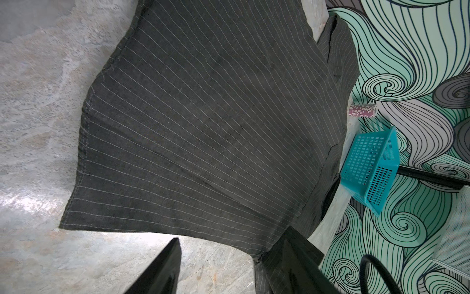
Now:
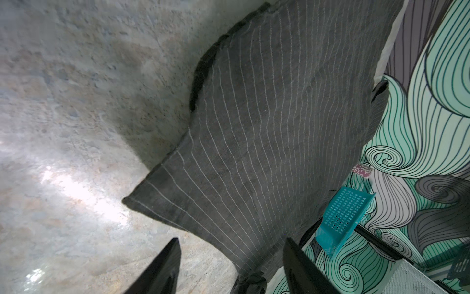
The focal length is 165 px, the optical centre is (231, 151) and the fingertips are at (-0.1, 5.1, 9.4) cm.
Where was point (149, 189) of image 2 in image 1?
[78, 214]
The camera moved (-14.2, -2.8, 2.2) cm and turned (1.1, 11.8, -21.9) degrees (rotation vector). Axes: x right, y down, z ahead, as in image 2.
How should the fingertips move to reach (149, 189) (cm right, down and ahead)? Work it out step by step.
In image 1: (78, 214)
Lens distortion: small
Without the rotation = (78, 214) rotated by (-1.1, -11.8, 21.9) degrees = (-21, 149)
Parallax in x = -21 − 149 = -170 px
Pixels from centre = -21 − 231 = -252 px
Depth = (focal length × move right − pixels from centre × move ahead) / parallax = (165 × (-14.2) − (-252) × 2.2) / (-170) = (-2343 − (-554.4)) / (-170) = -1788.6 / (-170) = 10.5 cm
Right of the camera = (x − centre x) × depth / focal length = (149 − 231) × 10.5 / 165 = -5.2 cm
Down from the camera = (y − centre y) × depth / focal length = (189 − 151) × 10.5 / 165 = 2.4 cm
Offset = (right, down, depth) − fingertips = (-5.2, 2.4, 10.5) − (-0.1, 5.1, 9.4) = (-5.1, -2.7, 1.1) cm
Is that point where the fingertips would close? no
